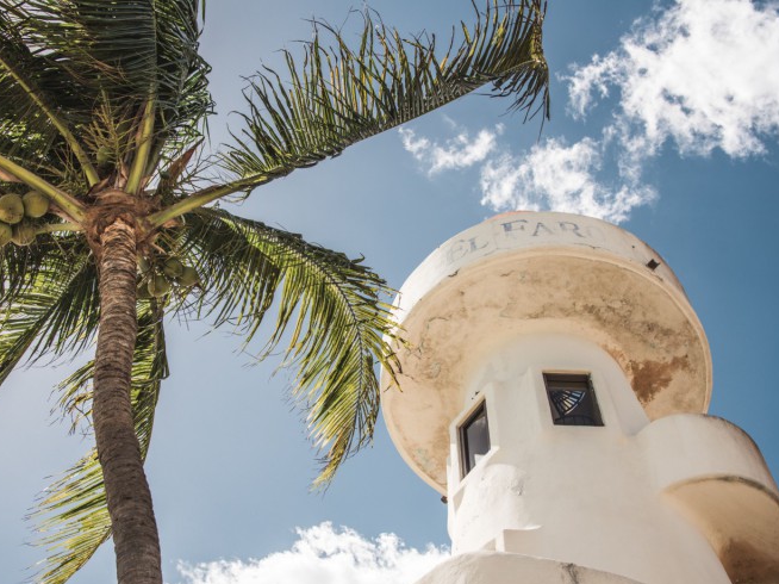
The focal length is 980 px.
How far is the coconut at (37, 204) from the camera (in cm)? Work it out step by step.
Opposite edges: (23, 202), (50, 202)
Real size: about 22.7 cm
Apparent size = 50 - 23 = 27 px
Depth = focal length * real size / apparent size = 980 * 22.7 / 27 = 823.9 cm
